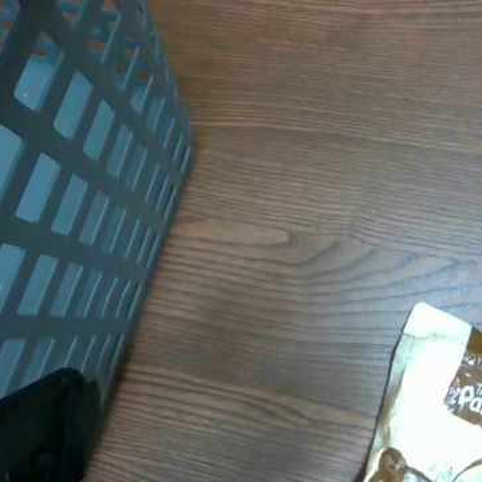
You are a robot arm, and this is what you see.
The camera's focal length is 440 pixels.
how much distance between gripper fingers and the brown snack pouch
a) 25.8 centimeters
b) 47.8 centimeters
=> a
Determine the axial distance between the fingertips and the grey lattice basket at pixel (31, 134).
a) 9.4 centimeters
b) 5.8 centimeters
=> a
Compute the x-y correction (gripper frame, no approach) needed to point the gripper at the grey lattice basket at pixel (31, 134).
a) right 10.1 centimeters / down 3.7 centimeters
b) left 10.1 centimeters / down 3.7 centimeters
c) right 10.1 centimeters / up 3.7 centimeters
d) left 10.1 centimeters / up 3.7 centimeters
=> d
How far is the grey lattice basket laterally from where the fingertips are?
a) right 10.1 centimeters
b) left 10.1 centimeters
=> b
